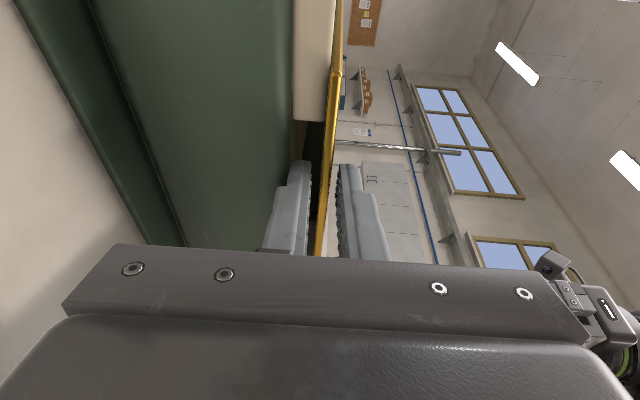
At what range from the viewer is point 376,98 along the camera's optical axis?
5.985 meters

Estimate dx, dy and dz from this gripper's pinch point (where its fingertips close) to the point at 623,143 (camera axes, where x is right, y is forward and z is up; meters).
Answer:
(3.271, 3.112, 0.598)

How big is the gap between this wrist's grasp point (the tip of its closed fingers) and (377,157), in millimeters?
4549

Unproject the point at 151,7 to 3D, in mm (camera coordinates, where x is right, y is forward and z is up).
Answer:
(-56, 101, 64)

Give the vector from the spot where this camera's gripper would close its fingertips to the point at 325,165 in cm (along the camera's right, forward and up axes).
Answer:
(0.0, -2.1, 0.5)

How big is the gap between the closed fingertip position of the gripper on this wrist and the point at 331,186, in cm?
389.2

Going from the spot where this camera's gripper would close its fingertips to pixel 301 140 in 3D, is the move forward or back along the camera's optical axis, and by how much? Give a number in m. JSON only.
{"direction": "forward", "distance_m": 0.045}

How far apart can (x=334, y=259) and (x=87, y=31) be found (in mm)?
117

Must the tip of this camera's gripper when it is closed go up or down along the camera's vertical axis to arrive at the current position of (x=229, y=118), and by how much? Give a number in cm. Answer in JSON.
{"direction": "up", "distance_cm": 2.3}

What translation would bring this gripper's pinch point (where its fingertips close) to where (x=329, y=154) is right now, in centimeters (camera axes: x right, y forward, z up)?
(0.2, -2.6, 0.9)

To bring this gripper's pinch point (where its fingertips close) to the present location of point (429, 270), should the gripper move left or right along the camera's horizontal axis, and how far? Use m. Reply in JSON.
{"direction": "right", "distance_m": 0.026}

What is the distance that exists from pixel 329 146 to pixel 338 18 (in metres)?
0.076

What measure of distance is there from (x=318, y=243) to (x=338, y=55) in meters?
0.106

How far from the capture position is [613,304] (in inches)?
9.49

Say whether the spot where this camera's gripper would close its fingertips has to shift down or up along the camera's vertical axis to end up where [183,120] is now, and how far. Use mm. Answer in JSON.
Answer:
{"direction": "up", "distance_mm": 22}

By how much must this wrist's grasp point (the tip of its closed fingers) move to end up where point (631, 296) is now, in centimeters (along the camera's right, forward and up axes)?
(313.4, 289.4, -98.3)

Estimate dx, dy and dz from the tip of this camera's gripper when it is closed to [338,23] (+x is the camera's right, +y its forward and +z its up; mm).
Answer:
(7, -11, 77)

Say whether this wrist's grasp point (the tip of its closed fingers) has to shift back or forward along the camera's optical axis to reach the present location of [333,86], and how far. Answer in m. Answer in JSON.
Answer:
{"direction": "back", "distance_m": 0.049}

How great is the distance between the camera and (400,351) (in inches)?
2.24

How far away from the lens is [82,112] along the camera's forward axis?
10.8 centimetres
